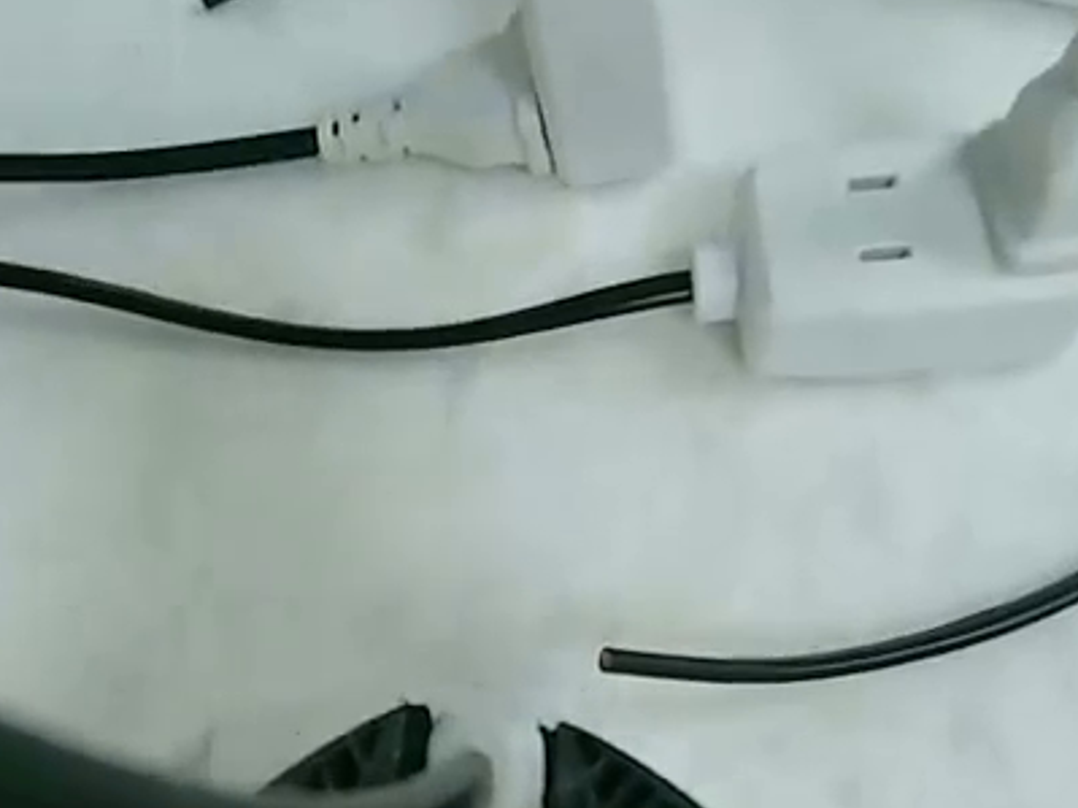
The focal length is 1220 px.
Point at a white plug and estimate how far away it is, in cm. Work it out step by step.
Pixel: (909, 255)
Edge pixels: (926, 142), (1042, 358)
Span in the image = √((1042 - 926)² + (358 - 142)²) = 245 px
Actual span ≈ 3.6 cm
Distance from the camera = focal length · actual span / span in the image = 1220 · 3.6 / 245 = 17.9 cm
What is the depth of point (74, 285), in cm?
20.0
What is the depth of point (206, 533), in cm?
19.1
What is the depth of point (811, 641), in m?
0.176
